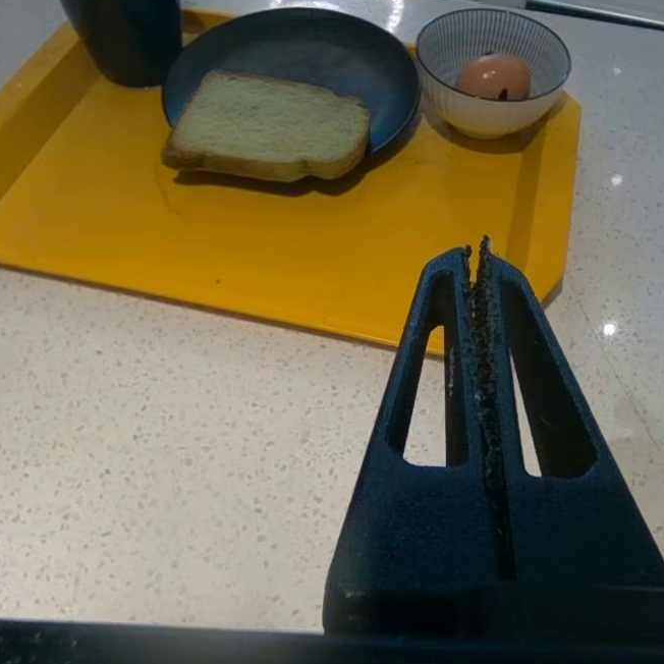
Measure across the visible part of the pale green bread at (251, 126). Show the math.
Actual span ≈ 13.6 cm
Opposite edges: (179, 118), (366, 140)
Span in the image = √((366 − 179)² + (140 − 118)²) = 188 px
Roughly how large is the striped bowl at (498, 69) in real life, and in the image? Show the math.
Actual span ≈ 11.3 cm
Opposite edges: (423, 83), (569, 57)
Span in the image = √((569 − 423)² + (83 − 57)²) = 148 px
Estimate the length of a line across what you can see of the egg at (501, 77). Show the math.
Actual span ≈ 5.4 cm
Opposite edges: (458, 77), (530, 77)
Span in the image = 530 − 458 = 72 px
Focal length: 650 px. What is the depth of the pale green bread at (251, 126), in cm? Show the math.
Distance = focal length × actual span ÷ span in the image = 650 × 13.6 ÷ 188 = 47.0 cm
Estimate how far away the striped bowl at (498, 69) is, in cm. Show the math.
Distance = focal length × actual span ÷ span in the image = 650 × 11.3 ÷ 148 = 49.6 cm
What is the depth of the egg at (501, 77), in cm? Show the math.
Distance = focal length × actual span ÷ span in the image = 650 × 5.4 ÷ 72 = 48.8 cm
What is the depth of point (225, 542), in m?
0.336
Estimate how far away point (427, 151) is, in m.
0.501
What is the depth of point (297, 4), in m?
0.610
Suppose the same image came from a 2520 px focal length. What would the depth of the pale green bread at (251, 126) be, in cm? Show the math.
Distance = focal length × actual span ÷ span in the image = 2520 × 13.6 ÷ 188 = 182.3 cm
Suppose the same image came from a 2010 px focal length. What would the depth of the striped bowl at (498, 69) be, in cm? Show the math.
Distance = focal length × actual span ÷ span in the image = 2010 × 11.3 ÷ 148 = 153.5 cm
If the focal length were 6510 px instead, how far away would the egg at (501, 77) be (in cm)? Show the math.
Distance = focal length × actual span ÷ span in the image = 6510 × 5.4 ÷ 72 = 488.2 cm
